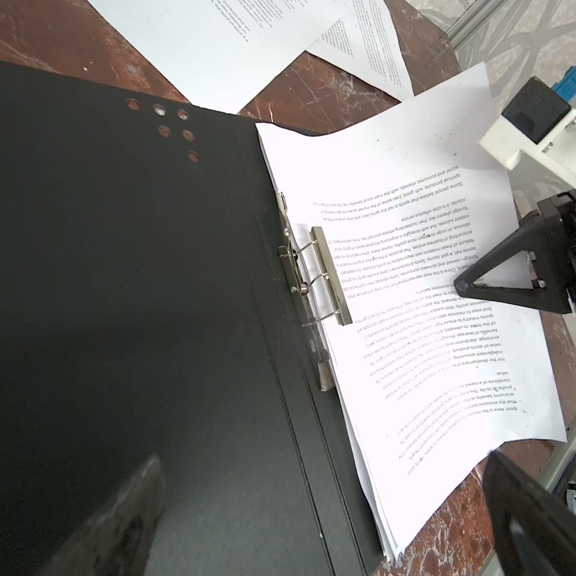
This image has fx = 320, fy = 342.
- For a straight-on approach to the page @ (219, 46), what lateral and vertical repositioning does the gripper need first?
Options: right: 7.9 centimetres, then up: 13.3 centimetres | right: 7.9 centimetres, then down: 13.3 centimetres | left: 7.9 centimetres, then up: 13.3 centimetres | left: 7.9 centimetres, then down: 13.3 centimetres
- left: 7.9 centimetres, then up: 13.3 centimetres
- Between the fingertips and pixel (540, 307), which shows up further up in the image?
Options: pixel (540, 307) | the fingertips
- pixel (540, 307)
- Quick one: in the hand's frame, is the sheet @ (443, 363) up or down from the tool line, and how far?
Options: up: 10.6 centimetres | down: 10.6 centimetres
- down: 10.6 centimetres
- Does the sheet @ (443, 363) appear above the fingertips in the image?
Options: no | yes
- yes
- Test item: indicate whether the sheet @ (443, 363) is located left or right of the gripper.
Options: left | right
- right
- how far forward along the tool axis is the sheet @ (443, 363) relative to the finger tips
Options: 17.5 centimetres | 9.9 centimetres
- 17.5 centimetres
